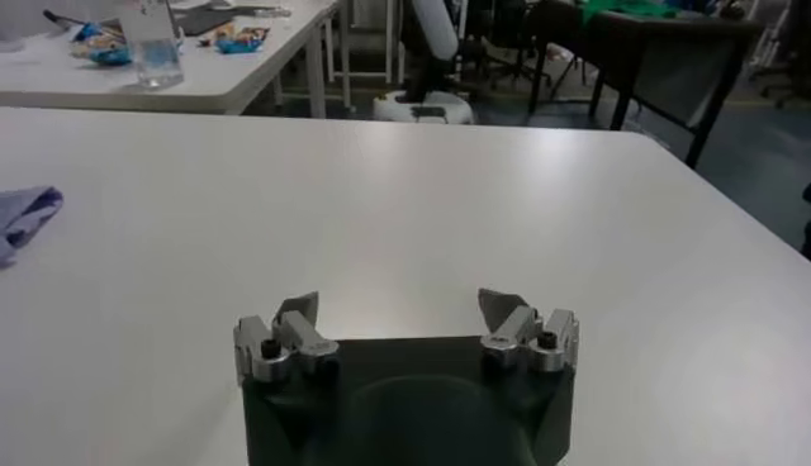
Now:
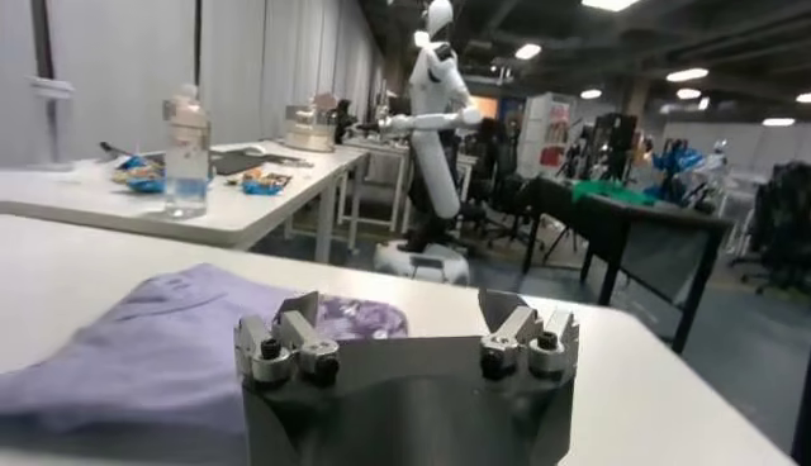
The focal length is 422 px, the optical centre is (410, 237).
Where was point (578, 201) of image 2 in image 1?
[589, 22]
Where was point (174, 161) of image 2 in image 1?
[130, 19]
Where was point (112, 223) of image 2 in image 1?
[87, 103]
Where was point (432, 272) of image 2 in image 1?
[435, 120]
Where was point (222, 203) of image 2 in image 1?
[199, 67]
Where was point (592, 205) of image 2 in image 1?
[605, 25]
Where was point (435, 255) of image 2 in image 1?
[436, 103]
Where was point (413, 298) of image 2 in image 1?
[419, 143]
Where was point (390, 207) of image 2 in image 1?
[383, 55]
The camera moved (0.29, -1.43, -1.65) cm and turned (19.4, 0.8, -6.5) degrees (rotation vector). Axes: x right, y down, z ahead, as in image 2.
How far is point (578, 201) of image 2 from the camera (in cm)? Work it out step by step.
Same point in image 1: (589, 22)
Lens distortion: small
Corrected for the turn = (589, 22) rotated by (-19.4, -0.8, 6.5) degrees = (579, 200)
Parallax in x = 579 - 578 = 1 px, too small to triangulate
Depth by eye ≈ 241.0 cm
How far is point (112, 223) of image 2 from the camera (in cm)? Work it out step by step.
Same point in image 1: (87, 103)
Lens distortion: small
Corrected for the turn = (87, 103) rotated by (-19.4, -0.8, 6.5) degrees = (106, 215)
Parallax in y = 215 - 223 = -8 px, too small to triangulate
Depth by eye ≈ 68.5 cm
